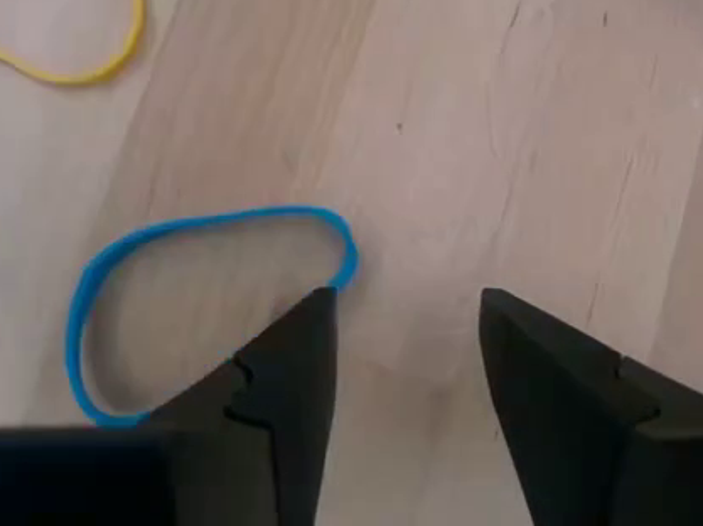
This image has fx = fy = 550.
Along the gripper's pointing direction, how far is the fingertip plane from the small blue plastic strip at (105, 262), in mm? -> ~17 mm.
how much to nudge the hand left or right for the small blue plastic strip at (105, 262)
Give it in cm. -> Left 6.9 cm.
